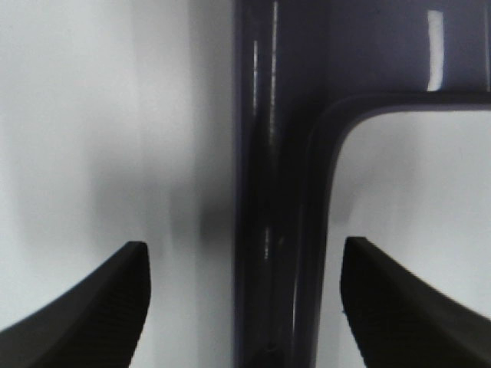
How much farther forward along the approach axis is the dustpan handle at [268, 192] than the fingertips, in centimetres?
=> 2.0 cm.
